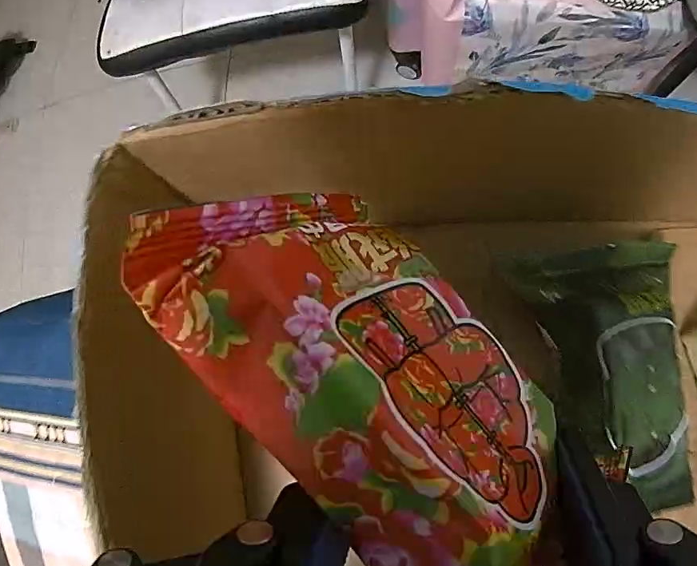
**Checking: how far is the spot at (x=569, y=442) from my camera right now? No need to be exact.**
10 cm.

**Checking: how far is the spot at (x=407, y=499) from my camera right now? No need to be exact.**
8 cm.

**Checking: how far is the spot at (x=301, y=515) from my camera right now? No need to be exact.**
8 cm.

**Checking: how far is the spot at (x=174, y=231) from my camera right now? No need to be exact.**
9 cm.

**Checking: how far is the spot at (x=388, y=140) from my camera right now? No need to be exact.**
14 cm.

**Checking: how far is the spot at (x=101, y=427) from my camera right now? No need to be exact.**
12 cm.

